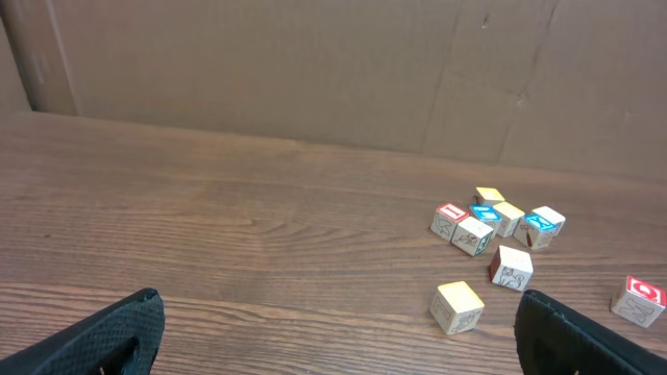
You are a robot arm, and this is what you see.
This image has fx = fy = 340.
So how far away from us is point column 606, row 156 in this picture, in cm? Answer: The distance between the lens and point column 606, row 156 is 62.5 cm.
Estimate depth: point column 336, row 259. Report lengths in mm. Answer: Point column 336, row 259 sits 356 mm from the camera.
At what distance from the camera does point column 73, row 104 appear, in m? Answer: In this image, the depth of point column 73, row 104 is roughly 0.599 m.
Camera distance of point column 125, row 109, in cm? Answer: Point column 125, row 109 sits 59.7 cm from the camera.
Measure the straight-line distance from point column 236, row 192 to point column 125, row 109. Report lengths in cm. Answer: The 3D distance between point column 236, row 192 and point column 125, row 109 comes to 32.2 cm.
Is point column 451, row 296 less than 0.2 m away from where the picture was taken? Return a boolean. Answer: False
